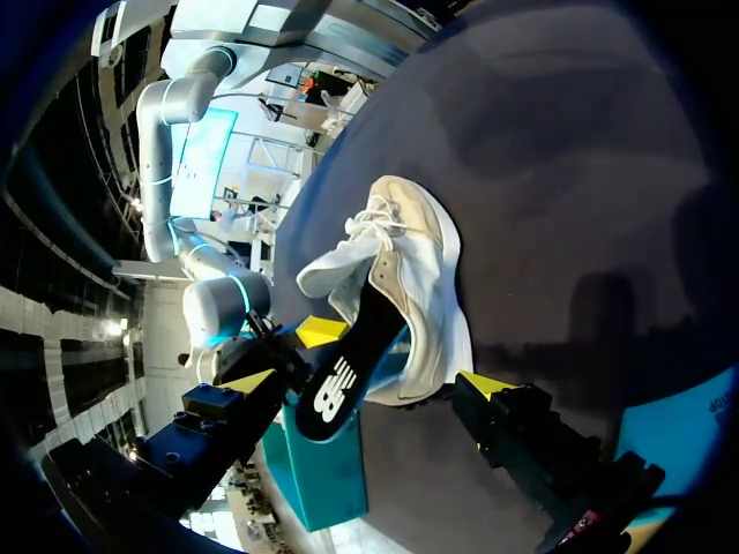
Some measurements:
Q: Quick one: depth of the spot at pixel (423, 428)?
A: Roughly 28.0 cm.
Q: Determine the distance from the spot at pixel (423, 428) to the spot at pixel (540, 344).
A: Roughly 19.3 cm.
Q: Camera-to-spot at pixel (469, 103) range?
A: Roughly 24.5 cm.
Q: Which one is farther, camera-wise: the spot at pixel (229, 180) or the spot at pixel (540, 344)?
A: The spot at pixel (229, 180).
